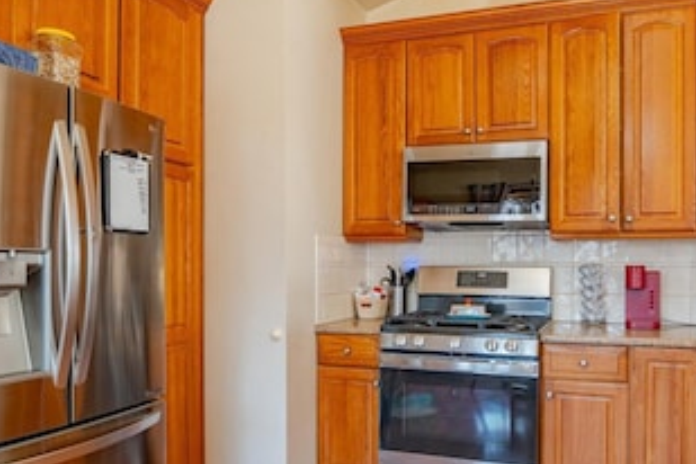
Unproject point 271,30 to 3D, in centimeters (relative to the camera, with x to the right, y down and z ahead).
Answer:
(-33, -91, 293)

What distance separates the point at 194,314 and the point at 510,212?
1.57 meters

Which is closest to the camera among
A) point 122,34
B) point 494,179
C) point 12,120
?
point 12,120

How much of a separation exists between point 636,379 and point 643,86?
137cm

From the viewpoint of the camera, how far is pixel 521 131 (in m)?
3.03

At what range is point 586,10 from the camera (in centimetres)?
291

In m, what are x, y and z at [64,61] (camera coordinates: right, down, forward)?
(-0.90, -0.54, 2.15)

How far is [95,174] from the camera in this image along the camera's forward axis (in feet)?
6.70

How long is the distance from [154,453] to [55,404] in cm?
50

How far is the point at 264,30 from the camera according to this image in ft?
9.65

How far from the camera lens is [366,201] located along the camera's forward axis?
3.33m

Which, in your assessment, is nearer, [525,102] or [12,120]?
[12,120]

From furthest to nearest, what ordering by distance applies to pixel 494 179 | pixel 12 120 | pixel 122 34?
pixel 494 179
pixel 122 34
pixel 12 120

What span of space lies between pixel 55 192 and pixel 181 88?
1.10 metres

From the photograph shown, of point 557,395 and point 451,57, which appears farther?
point 451,57

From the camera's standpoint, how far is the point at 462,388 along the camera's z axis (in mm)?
2700

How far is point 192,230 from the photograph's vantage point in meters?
2.88

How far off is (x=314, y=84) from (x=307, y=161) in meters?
0.40

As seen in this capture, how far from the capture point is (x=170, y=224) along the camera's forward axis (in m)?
2.77

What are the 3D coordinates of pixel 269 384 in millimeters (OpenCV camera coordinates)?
(-341, 692, 2789)

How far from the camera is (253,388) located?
2.82m

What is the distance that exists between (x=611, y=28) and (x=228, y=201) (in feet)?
6.53

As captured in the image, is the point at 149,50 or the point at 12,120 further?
the point at 149,50
